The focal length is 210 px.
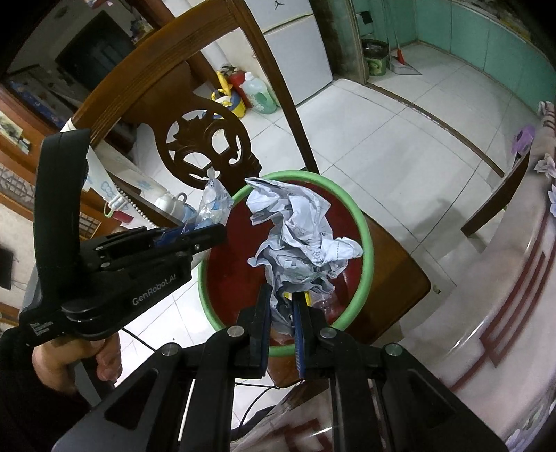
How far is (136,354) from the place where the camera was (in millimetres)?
1101

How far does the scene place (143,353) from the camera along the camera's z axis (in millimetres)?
1081

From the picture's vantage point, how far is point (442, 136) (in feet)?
2.854

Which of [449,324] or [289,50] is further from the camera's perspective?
[289,50]

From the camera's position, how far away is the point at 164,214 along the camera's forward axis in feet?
1.362

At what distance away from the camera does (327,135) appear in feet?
3.741

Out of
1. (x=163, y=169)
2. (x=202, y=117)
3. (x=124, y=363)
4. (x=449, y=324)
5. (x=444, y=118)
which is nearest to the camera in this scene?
(x=449, y=324)

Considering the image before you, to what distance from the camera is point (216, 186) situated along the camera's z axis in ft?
0.578

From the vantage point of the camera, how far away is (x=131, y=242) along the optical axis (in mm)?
145

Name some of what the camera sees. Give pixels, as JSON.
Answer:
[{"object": "dark sleeve", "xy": [21, 393]}]

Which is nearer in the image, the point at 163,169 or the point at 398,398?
the point at 398,398

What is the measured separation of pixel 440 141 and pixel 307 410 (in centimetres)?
134.0

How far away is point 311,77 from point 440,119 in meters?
0.911

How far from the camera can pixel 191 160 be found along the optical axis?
1452 millimetres

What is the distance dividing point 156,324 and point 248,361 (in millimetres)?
1397

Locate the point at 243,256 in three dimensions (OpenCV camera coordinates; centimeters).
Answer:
(-6.4, 3.9, 38.8)

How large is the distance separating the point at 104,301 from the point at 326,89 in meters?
1.708

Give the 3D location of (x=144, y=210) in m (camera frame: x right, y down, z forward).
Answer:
(-0.262, -0.048, 0.357)
